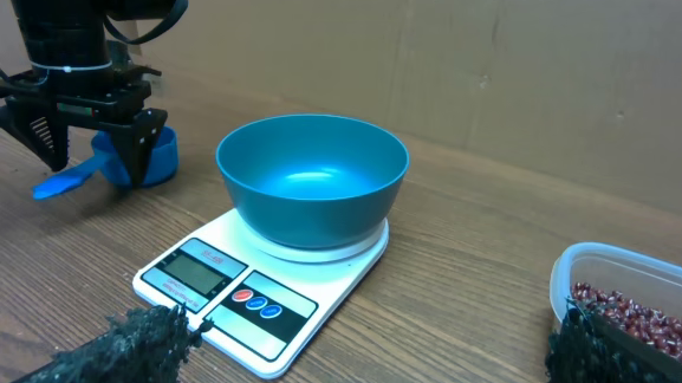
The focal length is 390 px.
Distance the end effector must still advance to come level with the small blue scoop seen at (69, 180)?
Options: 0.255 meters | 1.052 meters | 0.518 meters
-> 0.255 meters
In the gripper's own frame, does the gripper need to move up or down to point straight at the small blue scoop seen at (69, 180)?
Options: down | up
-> down
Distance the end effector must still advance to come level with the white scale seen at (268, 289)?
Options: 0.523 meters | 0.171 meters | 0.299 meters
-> 0.171 meters
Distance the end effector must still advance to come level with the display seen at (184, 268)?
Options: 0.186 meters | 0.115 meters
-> 0.186 meters
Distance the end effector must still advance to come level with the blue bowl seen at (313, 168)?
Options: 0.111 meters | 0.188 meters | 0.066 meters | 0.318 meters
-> 0.318 meters
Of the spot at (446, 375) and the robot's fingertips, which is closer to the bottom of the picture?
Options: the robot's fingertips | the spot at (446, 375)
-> the spot at (446, 375)
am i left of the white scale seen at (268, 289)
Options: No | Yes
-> No
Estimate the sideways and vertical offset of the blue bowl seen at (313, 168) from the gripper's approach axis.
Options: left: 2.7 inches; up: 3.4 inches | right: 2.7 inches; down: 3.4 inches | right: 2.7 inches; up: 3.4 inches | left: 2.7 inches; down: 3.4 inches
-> left: 2.7 inches; down: 3.4 inches
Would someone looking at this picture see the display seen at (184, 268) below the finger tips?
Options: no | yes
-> no
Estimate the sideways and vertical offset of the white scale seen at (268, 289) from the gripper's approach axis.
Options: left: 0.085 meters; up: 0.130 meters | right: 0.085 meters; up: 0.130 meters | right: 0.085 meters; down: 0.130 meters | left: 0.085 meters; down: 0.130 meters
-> left: 0.085 meters; down: 0.130 meters
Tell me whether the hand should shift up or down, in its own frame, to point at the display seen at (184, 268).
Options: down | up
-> down
